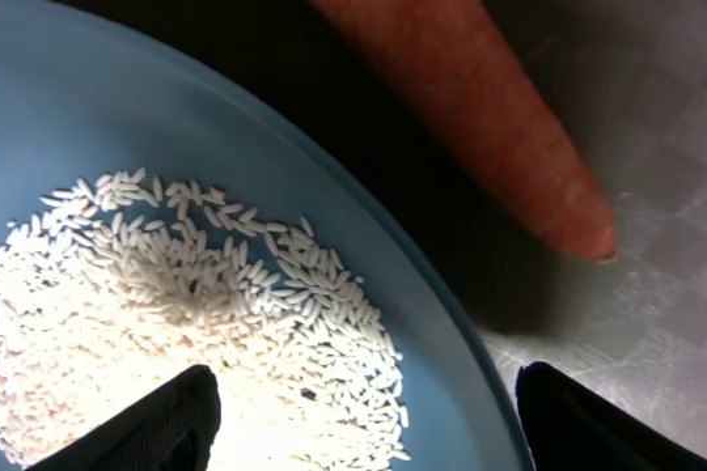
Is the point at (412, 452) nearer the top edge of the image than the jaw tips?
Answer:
Nope.
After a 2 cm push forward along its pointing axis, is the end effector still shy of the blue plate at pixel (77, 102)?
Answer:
Yep.
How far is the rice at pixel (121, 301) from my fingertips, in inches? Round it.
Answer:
It's 3 in.
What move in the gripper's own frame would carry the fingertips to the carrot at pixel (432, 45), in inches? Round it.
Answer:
In the end effector's own frame, reaching the carrot at pixel (432, 45) takes a move of 1 in to the right, 3 in up and 1 in forward.
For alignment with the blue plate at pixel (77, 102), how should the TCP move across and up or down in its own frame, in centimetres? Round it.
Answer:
Go 7 cm to the left and 6 cm up.
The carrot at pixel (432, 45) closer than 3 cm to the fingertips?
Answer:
Nope.
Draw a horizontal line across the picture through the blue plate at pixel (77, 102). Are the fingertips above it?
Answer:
Nope.
